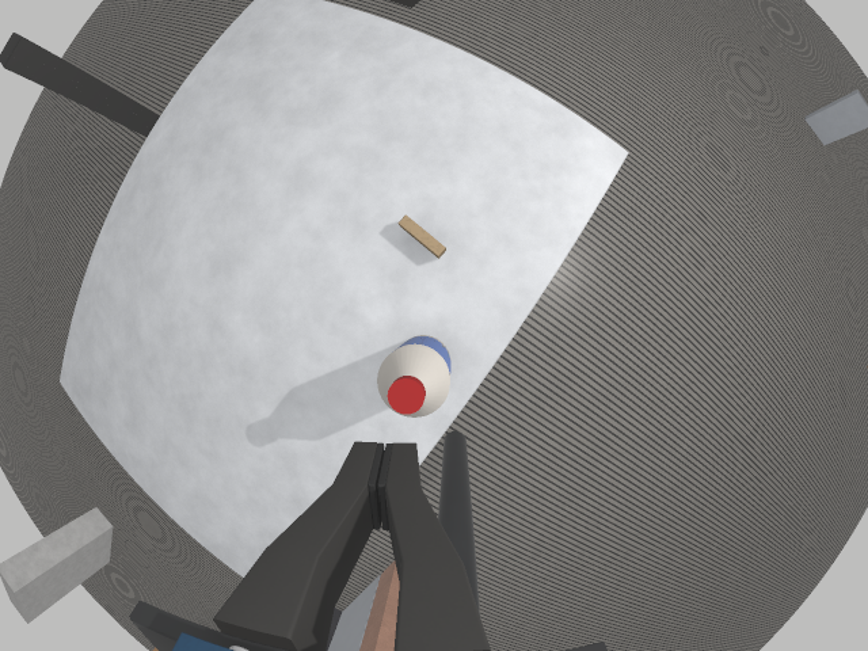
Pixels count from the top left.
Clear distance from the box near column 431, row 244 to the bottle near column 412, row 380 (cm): 9.8
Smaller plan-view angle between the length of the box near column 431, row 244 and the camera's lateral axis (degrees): 41
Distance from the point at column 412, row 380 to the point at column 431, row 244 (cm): 20.1
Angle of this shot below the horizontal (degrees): 86
